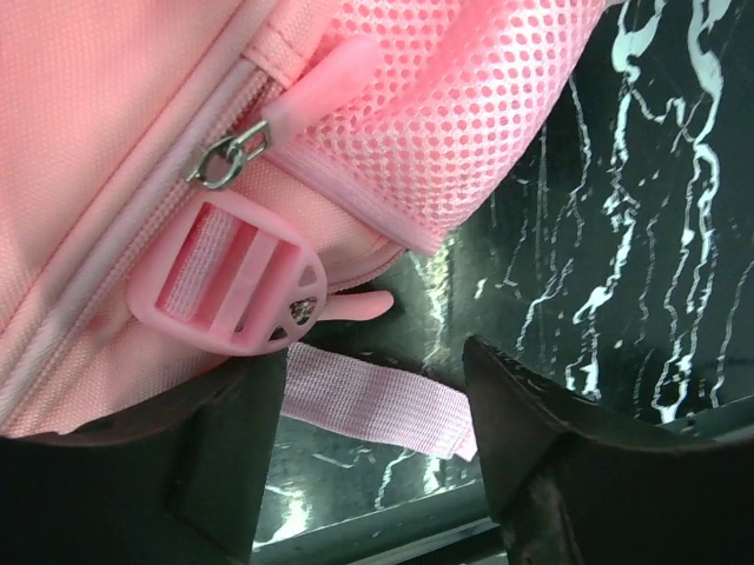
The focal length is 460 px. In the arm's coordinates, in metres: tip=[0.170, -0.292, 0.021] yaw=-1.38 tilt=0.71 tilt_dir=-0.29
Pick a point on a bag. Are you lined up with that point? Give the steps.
Bag: pixel (220, 164)
Going straight down, the gripper lands at: (358, 331)
Gap right in the picture: about -0.044 m
Gap up in the picture: about 0.056 m
Picture right, in the arm's axes = (cos(yaw), sin(yaw)) = (cos(-1.38), sin(-1.38)) = (0.190, -0.982)
Picture up, in the arm's axes = (-sin(yaw), cos(yaw)) = (0.982, 0.190)
Move = gap right * picture right + gap up * picture up = -0.044 * (0.190, -0.982) + 0.056 * (0.982, 0.190) = (0.047, 0.054) m
Target = tip + move = (0.170, -0.292) + (0.047, 0.054) = (0.217, -0.238) m
Distance to move = sqrt(0.047^2 + 0.054^2) = 0.072 m
Lined up (within 0.02 m)? 0.072 >= 0.02, so no
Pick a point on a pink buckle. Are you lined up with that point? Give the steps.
Pink buckle: pixel (263, 294)
Going straight down, the gripper lands at: (358, 331)
Gap right in the picture: about -0.037 m
Gap up in the picture: about 0.026 m
Picture right, in the arm's axes = (cos(yaw), sin(yaw)) = (cos(-1.38), sin(-1.38)) = (0.190, -0.982)
Picture up, in the arm's axes = (-sin(yaw), cos(yaw)) = (0.982, 0.190)
Move = gap right * picture right + gap up * picture up = -0.037 * (0.190, -0.982) + 0.026 * (0.982, 0.190) = (0.019, 0.041) m
Target = tip + move = (0.170, -0.292) + (0.019, 0.041) = (0.189, -0.251) m
Distance to move = sqrt(0.019^2 + 0.041^2) = 0.045 m
Lined up (within 0.02 m)? 0.045 >= 0.02, so no
